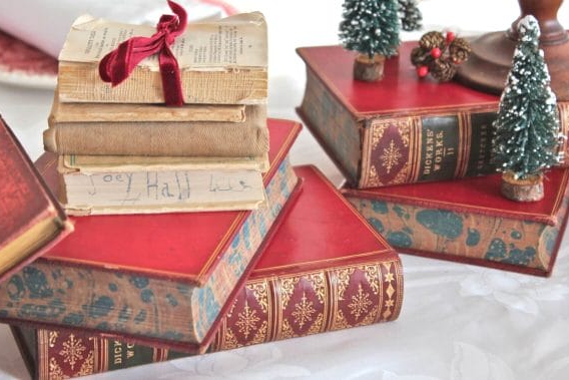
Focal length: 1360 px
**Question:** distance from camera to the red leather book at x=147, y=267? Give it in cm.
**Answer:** Estimated at 78.9 cm.

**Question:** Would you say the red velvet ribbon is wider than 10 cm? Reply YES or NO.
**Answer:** NO

